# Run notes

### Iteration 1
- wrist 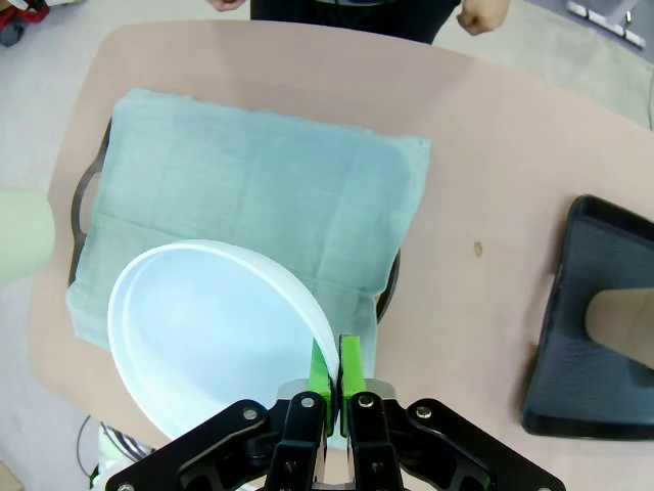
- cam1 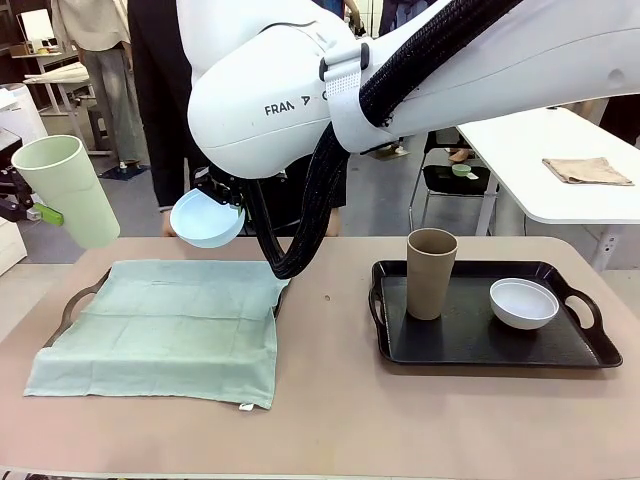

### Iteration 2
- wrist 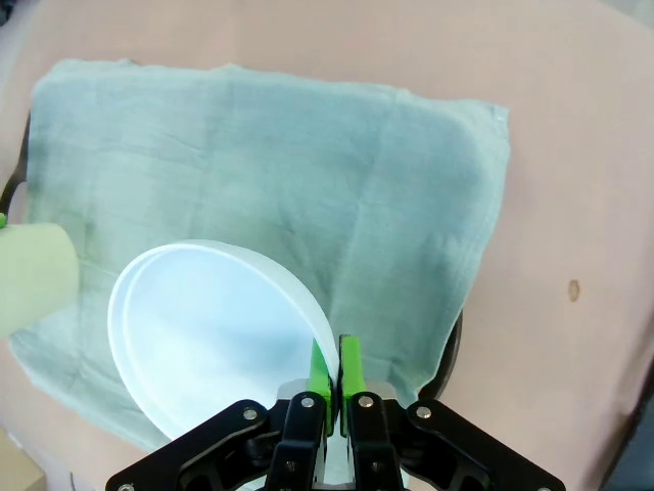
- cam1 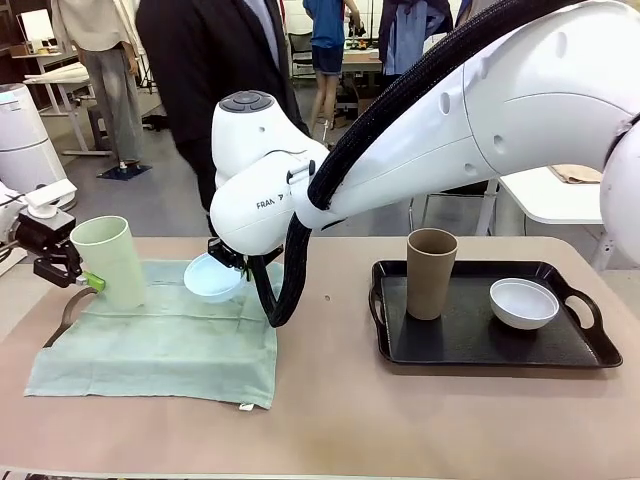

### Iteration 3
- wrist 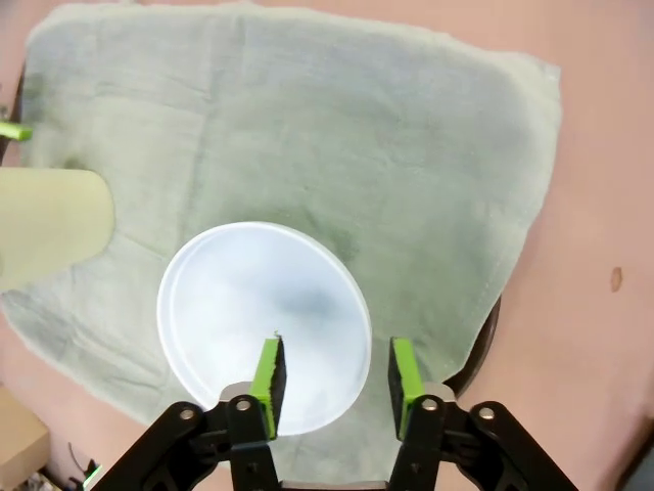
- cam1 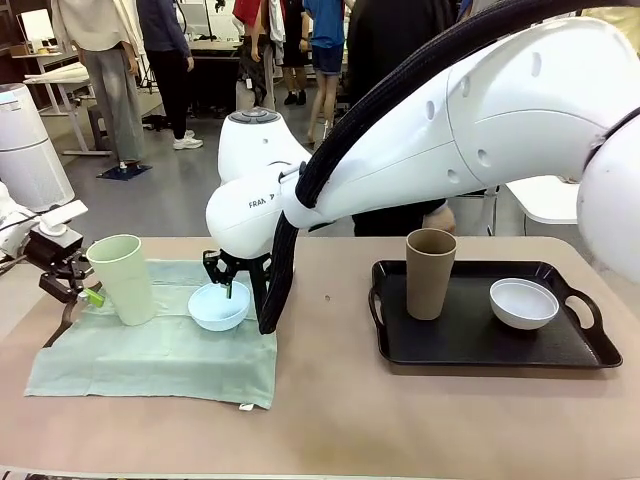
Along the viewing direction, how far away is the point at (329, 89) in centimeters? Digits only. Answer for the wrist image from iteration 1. 41
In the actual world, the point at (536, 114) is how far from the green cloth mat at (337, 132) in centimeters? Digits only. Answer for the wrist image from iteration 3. 11
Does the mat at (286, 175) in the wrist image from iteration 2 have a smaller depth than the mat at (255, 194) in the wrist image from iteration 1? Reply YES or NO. YES.
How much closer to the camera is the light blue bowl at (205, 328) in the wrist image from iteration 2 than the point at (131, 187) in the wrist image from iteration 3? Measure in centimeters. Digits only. 7
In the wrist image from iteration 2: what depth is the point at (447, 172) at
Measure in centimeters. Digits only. 21
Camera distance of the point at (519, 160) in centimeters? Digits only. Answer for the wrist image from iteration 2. 22
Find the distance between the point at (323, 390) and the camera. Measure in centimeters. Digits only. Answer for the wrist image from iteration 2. 11
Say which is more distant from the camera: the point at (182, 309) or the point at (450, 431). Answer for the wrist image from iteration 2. point at (182, 309)
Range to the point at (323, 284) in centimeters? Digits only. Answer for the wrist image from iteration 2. 24
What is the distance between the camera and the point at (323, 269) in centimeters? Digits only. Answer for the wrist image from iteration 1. 40
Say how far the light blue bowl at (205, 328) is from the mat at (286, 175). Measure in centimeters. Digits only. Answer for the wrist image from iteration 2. 12
